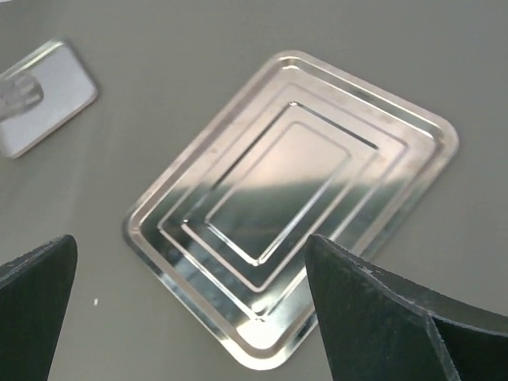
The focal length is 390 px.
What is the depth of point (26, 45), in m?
0.72
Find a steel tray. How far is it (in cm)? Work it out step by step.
Location: (313, 151)
Edges: (189, 308), (372, 86)
Size in the image = √((372 − 189)² + (308 − 86)²) = 288 px
Physical size ≈ 34.6 cm
Distance from the camera = focal length × physical size ÷ size in the image = 390 × 34.6 ÷ 288 = 46.9 cm
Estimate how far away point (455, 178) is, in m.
0.41
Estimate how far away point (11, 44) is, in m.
0.74
